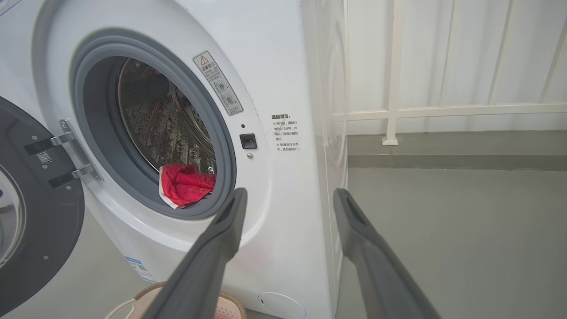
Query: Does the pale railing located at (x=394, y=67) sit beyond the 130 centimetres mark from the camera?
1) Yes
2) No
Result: 2
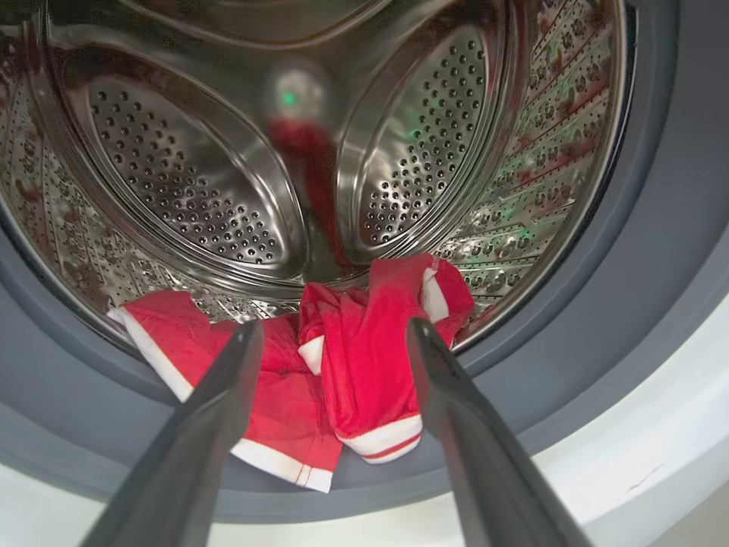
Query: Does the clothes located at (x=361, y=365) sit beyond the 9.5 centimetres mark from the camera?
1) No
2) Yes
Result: 2
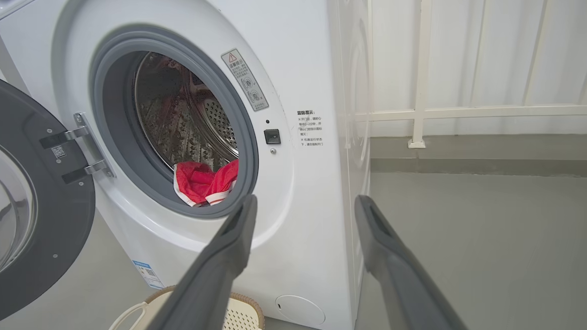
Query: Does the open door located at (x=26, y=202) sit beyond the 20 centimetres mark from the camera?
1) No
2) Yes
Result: 2
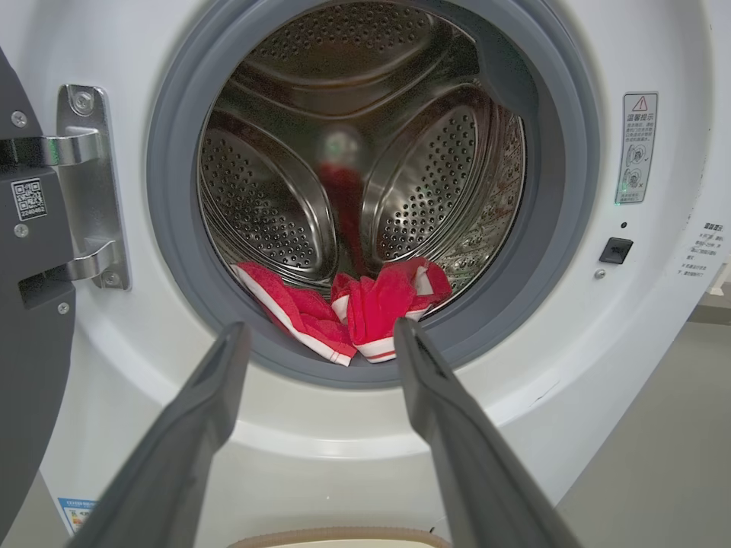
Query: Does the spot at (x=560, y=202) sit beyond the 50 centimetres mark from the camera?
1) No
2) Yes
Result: 1
